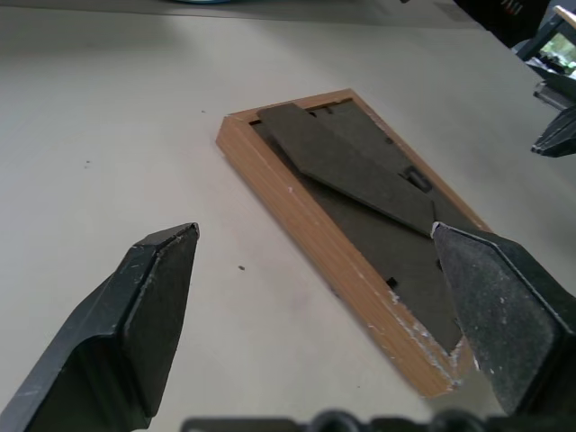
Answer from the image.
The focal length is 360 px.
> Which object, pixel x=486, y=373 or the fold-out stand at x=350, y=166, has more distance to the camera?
Probably the fold-out stand at x=350, y=166.
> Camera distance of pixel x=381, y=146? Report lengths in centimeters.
Somewhere near 25.6 cm.
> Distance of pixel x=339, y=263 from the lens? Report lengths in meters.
0.178 m, roughly.
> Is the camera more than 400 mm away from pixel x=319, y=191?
nope
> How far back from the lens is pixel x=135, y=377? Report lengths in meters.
Pixel x=135, y=377 sits about 0.065 m away.
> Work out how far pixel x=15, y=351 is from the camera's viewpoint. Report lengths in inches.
Roughly 4.7 in from the viewpoint.
